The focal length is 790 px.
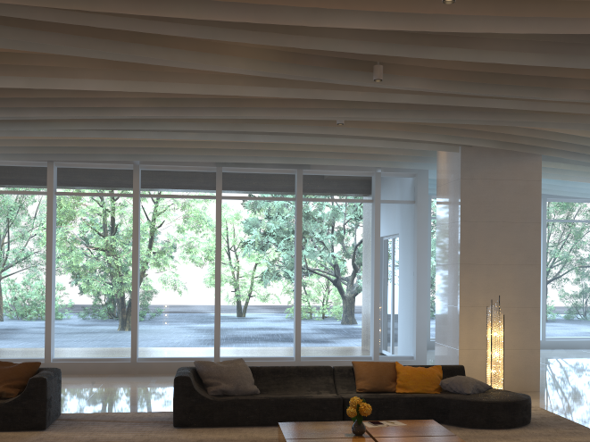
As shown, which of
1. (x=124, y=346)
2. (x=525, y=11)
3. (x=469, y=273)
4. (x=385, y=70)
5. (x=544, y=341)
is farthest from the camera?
(x=544, y=341)

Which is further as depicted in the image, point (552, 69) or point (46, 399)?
point (46, 399)

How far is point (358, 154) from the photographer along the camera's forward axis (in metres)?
13.0

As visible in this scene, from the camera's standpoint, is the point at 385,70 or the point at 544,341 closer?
the point at 385,70

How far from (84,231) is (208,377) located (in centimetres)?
531

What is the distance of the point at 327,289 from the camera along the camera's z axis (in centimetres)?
1389

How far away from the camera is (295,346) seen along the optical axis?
13.5m

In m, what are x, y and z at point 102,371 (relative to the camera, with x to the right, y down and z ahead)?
(-3.20, 2.49, 13.19)

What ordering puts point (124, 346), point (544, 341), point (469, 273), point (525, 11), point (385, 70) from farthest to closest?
point (544, 341) > point (124, 346) > point (469, 273) > point (385, 70) > point (525, 11)

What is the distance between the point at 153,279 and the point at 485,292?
5.62 metres

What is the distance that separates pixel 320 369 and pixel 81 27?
4.96 metres

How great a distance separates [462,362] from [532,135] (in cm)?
339

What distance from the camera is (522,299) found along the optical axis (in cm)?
1149

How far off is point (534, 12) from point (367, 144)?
216 inches

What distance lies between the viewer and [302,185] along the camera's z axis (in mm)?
13728

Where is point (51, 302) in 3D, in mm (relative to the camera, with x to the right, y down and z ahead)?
(-4002, 1343, 13176)

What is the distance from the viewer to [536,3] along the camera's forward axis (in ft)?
18.6

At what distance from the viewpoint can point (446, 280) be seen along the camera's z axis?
12.0 m

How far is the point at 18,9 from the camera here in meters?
5.73

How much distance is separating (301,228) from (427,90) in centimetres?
625

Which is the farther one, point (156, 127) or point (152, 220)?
point (152, 220)

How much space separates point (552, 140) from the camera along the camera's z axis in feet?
37.7

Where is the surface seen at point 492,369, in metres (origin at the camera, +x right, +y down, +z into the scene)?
(2.65, 1.99, 10.43)
